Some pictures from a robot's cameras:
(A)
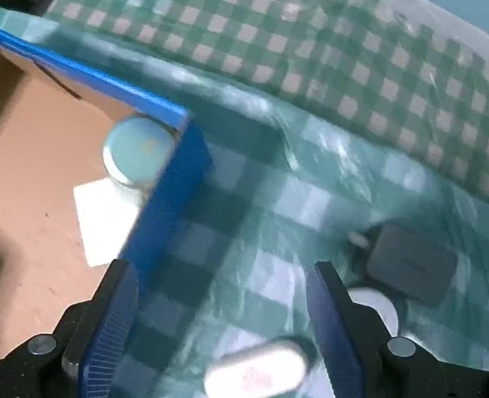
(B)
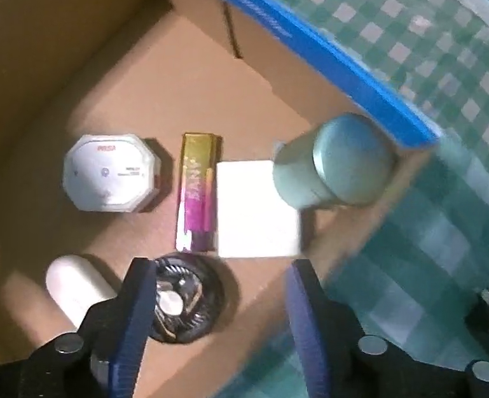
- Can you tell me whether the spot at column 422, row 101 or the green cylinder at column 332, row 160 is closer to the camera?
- Pretty sure it's the green cylinder at column 332, row 160.
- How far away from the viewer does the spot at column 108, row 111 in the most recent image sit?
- Estimated at 0.270 meters.
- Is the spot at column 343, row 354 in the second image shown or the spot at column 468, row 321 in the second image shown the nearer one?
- That would be the spot at column 343, row 354 in the second image shown.
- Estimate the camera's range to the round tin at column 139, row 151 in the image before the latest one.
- It's 0.203 meters away.
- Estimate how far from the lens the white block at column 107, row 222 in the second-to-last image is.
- Roughly 0.256 meters from the viewpoint.
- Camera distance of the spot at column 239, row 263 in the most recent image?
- I'd estimate 0.257 meters.
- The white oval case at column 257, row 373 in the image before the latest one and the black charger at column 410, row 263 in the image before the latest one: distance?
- It's about 0.124 meters.
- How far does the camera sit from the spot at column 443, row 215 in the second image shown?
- Somewhere near 0.252 meters.
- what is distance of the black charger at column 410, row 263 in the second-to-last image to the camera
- Its depth is about 0.242 meters.
